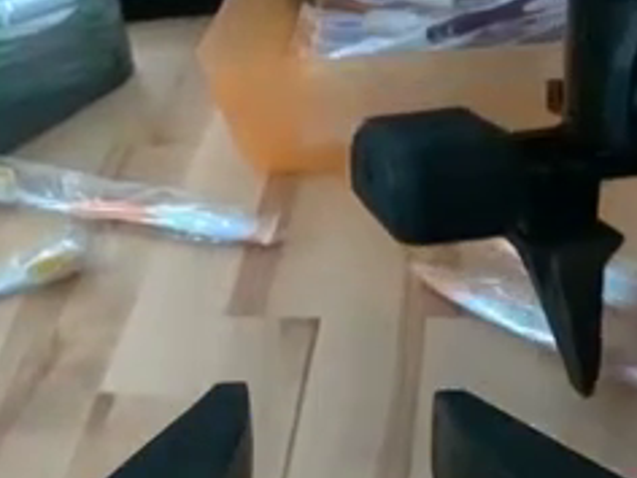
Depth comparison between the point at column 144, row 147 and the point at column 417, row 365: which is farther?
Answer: the point at column 144, row 147
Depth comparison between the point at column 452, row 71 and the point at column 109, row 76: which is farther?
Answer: the point at column 109, row 76
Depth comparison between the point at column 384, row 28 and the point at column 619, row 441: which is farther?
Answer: the point at column 384, row 28
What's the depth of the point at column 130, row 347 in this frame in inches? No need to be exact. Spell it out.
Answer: fifteen inches
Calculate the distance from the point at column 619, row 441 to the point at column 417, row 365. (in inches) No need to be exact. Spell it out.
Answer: three inches
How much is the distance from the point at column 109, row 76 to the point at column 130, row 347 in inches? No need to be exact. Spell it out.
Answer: nine inches
